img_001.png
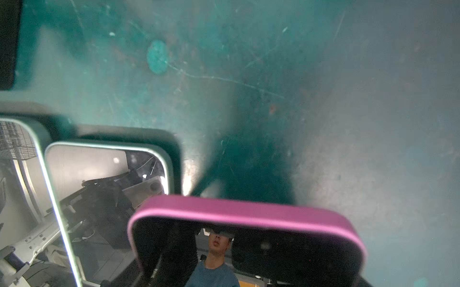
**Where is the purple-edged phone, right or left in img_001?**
right

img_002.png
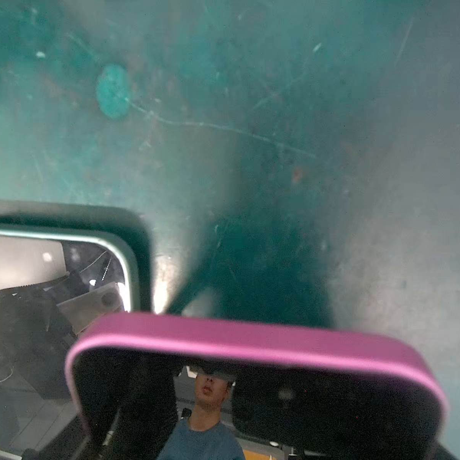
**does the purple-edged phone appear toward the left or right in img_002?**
right

